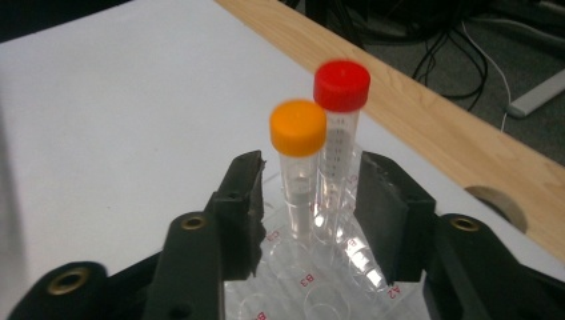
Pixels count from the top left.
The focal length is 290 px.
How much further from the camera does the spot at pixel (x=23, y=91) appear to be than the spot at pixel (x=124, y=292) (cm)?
27

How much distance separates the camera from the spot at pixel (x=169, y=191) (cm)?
24

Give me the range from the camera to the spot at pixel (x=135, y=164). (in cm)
26

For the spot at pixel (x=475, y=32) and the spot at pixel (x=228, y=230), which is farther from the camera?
spot at pixel (x=475, y=32)

